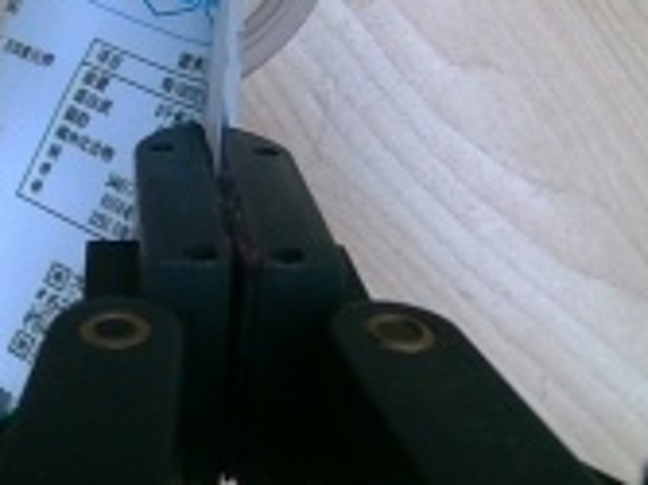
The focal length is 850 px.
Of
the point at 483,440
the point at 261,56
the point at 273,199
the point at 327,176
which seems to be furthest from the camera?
the point at 327,176

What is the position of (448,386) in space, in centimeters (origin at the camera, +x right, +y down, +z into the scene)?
(0.9, 1.1, 7.2)

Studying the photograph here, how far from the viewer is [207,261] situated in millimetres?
81

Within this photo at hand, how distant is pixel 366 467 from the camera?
0.237 ft

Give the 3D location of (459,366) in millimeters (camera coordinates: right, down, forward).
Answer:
(11, 10, 75)

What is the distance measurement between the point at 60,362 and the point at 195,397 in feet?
0.061

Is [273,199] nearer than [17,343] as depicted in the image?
Yes

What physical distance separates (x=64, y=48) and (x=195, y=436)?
0.075 metres

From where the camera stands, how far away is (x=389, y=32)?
0.282 m

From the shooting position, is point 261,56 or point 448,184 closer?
point 261,56

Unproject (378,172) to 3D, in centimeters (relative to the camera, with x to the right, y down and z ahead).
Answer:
(1.6, -2.3, 28.4)

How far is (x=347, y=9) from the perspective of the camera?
27.7cm

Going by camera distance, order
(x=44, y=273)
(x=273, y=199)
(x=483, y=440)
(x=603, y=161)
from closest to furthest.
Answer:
(x=483, y=440) → (x=273, y=199) → (x=44, y=273) → (x=603, y=161)

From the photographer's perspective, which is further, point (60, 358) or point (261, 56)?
point (261, 56)

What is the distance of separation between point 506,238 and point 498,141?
0.105ft

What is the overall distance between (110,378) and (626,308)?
27.1 centimetres

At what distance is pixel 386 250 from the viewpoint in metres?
0.286

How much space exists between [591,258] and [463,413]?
251 mm

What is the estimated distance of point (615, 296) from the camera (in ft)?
1.021

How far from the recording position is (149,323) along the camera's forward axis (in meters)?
0.074

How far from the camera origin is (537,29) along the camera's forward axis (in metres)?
0.297

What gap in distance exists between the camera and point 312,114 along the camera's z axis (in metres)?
0.276
